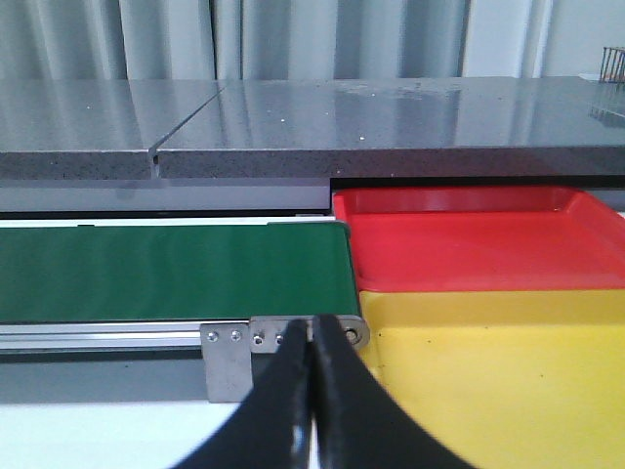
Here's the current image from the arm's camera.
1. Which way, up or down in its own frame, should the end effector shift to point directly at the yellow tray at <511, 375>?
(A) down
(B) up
A
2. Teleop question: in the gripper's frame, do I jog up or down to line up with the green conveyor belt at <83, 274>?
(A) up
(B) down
B
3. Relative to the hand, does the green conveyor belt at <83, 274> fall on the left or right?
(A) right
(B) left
B
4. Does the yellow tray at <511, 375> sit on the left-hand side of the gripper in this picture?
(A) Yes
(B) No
B
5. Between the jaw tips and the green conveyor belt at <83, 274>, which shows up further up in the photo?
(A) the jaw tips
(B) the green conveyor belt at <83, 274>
B
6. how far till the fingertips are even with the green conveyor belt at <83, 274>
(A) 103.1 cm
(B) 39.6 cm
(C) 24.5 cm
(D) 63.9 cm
C
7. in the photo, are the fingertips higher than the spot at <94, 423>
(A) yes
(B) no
A
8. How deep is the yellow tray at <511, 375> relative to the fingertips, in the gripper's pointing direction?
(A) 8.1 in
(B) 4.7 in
A
